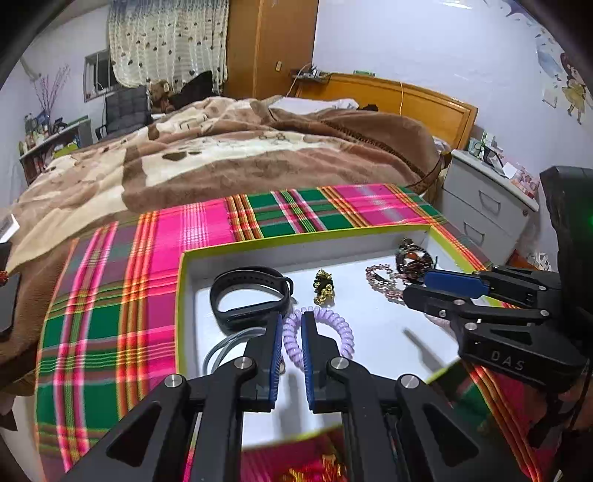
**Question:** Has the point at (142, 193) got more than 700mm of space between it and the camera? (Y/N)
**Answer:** N

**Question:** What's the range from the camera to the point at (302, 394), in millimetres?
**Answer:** 132mm.

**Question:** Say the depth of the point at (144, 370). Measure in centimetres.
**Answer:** Around 13cm.

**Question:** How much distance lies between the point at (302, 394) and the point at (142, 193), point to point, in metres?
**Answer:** ~0.51m

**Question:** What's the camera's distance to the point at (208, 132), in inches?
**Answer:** It's about 31in away.

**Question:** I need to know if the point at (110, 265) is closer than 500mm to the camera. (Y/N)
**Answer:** Y

